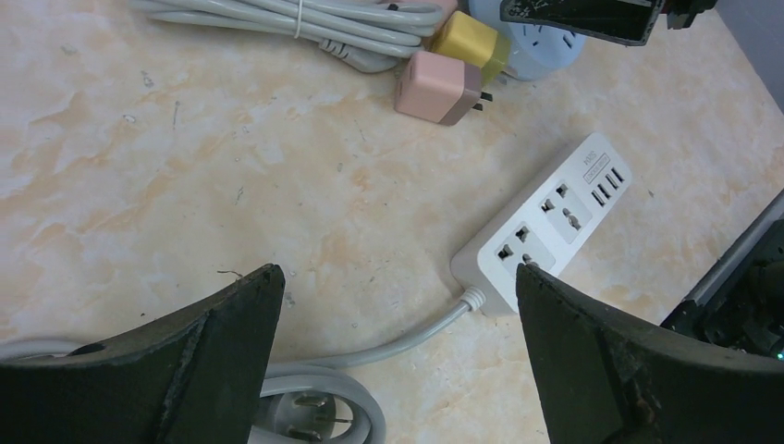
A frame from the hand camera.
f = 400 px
Q1. If the gripper were to line up with the white power strip, would it shift left or right? Reply in plain English.
A1. The answer is right.

Q2. Could you tell me how far to the left or right the plug located at (439, 92) is from the fingers? Reply in plain English.
A2. It comes to 2.5 cm to the right.

Q3. Would the white power strip remain out ahead of the end effector after it moves 20 cm forward? Write 1 for yes and 0 for no.
A3. 0

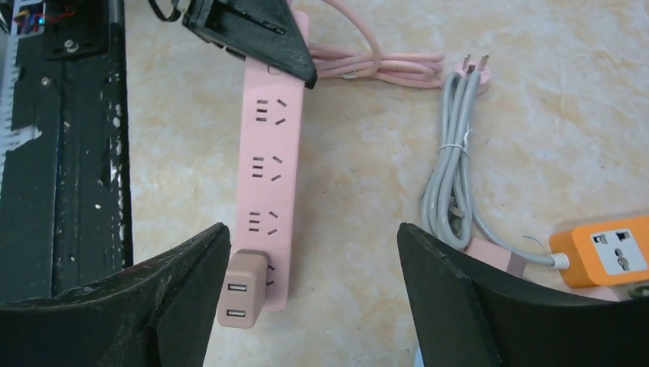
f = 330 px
Q4. If the gripper were to line up with the plug located at (469, 65), would it shift left or right? Reply in plain English.
A4. The answer is right.

Q5. Would the plug located at (469, 65) remain out ahead of the end effector after it moves 10 cm forward? Write 1 for yes and 0 for no.
A5. 1

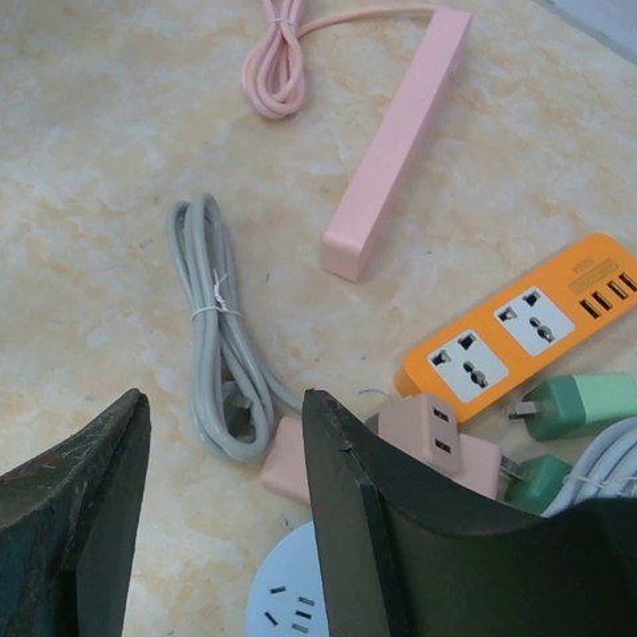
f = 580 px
Q6. If the gripper were to line up with the plug located at (573, 405), would it shift left or right? Reply in plain English.
A6. The answer is right.

Q7. Would the plug located at (573, 405) remain out ahead of the end effector after it moves 10 cm forward? Write 1 for yes and 0 for no.
A7. 0

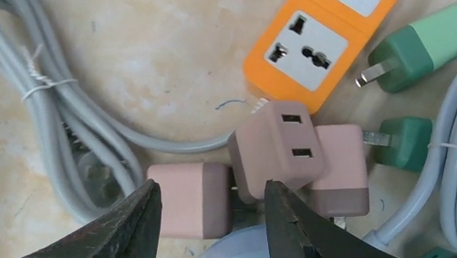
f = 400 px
Q8. If the gripper were to line up with the plug located at (417, 49), would it shift left or right? Reply in plain English.
A8. The answer is right.

Q9. Would the plug located at (417, 49) remain out ahead of the end effector after it moves 10 cm forward? Write 1 for yes and 0 for no.
A9. 0

